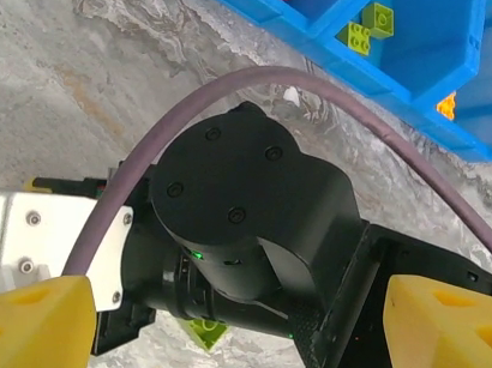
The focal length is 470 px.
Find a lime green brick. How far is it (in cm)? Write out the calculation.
Location: (377, 16)
Endpoints: (378, 4), (378, 38)
Size in pixels = 38 - 4 = 34 px
True size ≈ 4.0 cm
Distance = focal length * true size / size in pixels = 470 * 4.0 / 34 = 55.3 cm
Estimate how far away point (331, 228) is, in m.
0.160
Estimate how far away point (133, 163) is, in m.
0.170
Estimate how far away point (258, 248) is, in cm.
15.8
